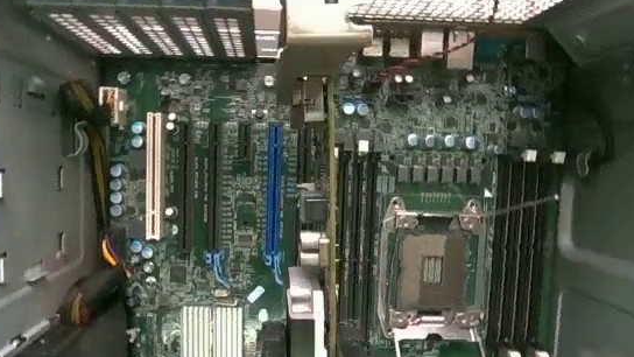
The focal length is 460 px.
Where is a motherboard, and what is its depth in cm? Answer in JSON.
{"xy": [219, 183], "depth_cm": 32.4}
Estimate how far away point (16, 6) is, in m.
0.213
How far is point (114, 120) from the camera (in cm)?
30.0
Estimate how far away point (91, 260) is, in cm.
31.4
